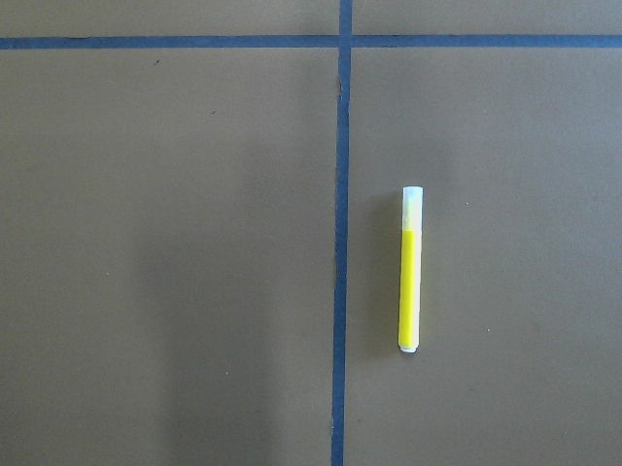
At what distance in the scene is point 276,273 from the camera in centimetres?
37.4

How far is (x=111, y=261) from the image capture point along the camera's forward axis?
0.380m

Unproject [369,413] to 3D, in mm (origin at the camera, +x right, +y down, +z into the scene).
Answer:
(47, 149, 369)

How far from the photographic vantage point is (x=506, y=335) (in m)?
0.365

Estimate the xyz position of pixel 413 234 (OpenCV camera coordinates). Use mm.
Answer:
(80, 2, 356)

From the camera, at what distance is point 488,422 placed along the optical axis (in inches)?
14.35

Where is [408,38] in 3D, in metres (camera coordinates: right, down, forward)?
(0.080, -0.160, 0.372)

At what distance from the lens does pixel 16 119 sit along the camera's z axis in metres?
0.386

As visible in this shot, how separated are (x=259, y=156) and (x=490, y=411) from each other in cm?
28.1

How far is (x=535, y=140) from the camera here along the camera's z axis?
0.366 m

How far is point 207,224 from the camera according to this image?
377 mm

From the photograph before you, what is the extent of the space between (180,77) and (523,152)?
29.2 cm

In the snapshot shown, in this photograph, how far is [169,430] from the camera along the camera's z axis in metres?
0.375

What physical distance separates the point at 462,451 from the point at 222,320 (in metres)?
0.223

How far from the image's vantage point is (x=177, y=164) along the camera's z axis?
37.9 centimetres

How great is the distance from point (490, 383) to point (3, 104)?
0.474 metres

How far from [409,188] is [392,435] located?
20.2 cm

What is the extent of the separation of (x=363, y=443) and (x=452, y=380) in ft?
0.292
